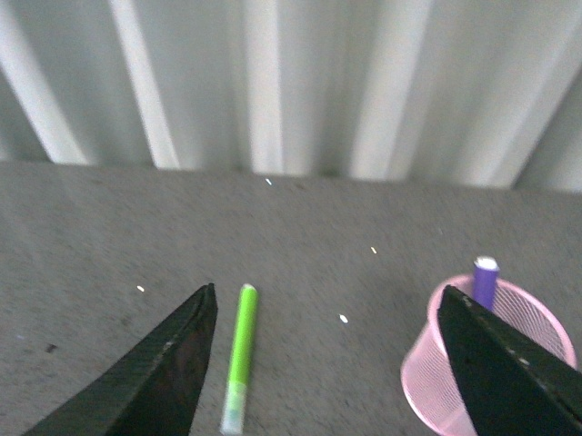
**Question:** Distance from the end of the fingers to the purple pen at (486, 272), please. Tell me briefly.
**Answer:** The gap between the jaw tips and the purple pen at (486, 272) is about 19.7 cm.

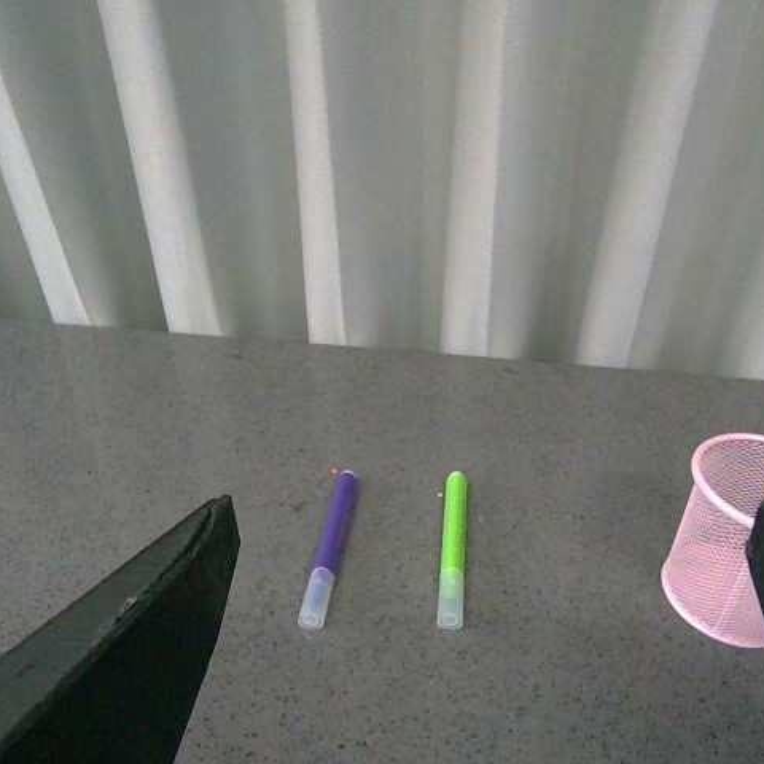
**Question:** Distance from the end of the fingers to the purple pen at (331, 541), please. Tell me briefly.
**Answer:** The gap between the jaw tips and the purple pen at (331, 541) is about 34.5 cm.

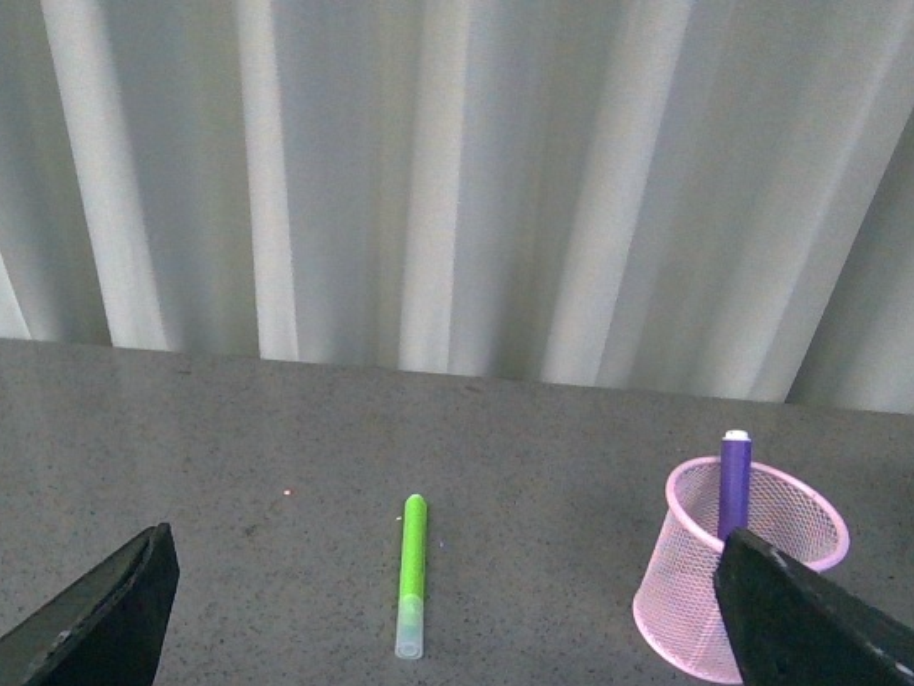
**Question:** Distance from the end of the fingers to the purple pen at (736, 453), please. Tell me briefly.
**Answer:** The gap between the jaw tips and the purple pen at (736, 453) is about 33.8 cm.

